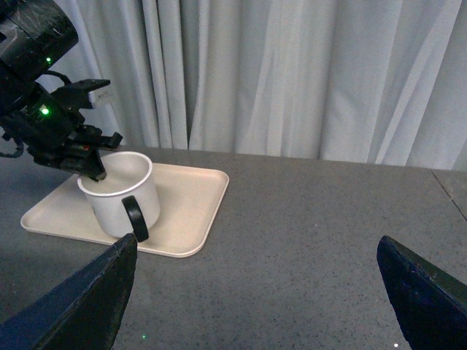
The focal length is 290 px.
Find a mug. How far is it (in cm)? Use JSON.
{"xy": [124, 200], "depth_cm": 36.8}
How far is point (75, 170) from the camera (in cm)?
35.9
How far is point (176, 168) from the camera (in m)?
0.60
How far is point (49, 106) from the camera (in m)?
0.32
